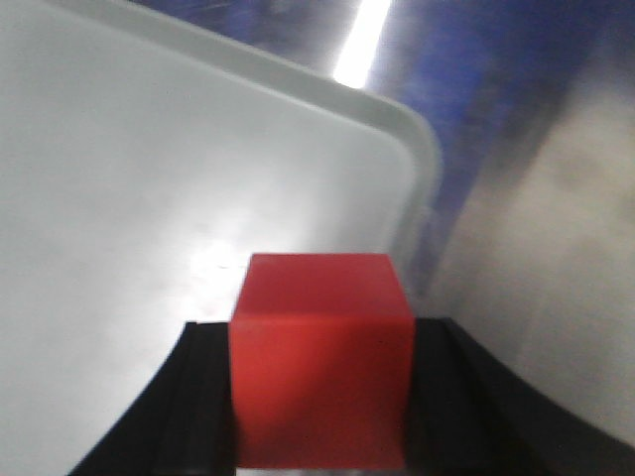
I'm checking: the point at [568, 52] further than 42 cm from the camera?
No.
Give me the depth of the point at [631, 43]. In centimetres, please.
Approximately 26.3 cm.
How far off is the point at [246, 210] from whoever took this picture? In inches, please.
Maybe 9.4 in.
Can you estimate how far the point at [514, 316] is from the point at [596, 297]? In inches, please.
It comes to 1.7 in.
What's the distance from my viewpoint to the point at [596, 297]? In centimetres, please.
I'd estimate 24.4 cm.
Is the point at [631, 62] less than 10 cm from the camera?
No.
